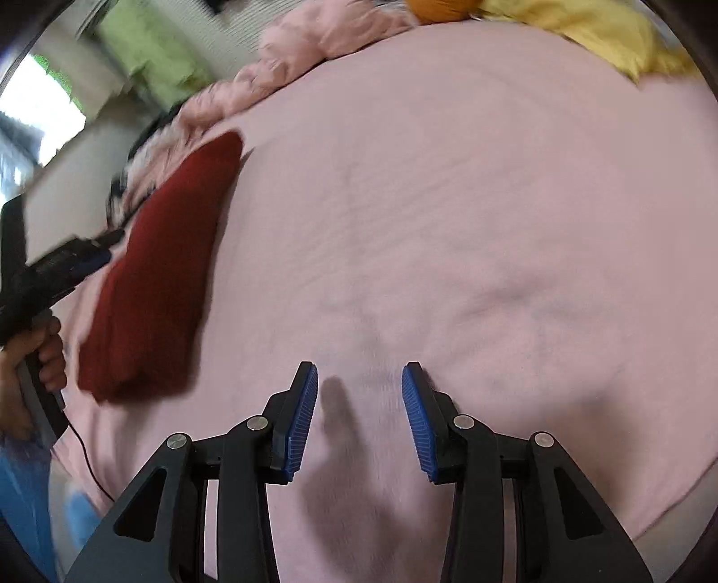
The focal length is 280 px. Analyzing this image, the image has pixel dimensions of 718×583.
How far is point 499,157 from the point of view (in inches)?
5.94

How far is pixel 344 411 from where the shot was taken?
13.0 cm

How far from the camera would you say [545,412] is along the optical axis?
87 millimetres

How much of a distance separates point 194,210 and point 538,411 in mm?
344

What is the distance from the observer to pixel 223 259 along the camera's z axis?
24.8cm

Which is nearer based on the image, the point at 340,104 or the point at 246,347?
the point at 246,347

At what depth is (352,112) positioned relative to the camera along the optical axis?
280mm

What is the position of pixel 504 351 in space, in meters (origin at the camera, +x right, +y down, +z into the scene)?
(0.064, 0.022, 0.107)

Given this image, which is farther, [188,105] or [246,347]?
[188,105]

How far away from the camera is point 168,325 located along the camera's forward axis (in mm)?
199

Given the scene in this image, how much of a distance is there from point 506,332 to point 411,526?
0.319ft

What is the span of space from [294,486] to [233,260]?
19.8 centimetres

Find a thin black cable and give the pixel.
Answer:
(85, 453)

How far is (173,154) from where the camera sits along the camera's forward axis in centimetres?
79.7

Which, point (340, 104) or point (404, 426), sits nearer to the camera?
point (404, 426)

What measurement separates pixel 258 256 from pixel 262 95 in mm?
717

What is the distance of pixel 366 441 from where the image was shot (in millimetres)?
118

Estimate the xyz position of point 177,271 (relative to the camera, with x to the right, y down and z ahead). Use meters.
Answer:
(-0.173, -0.028, 0.224)
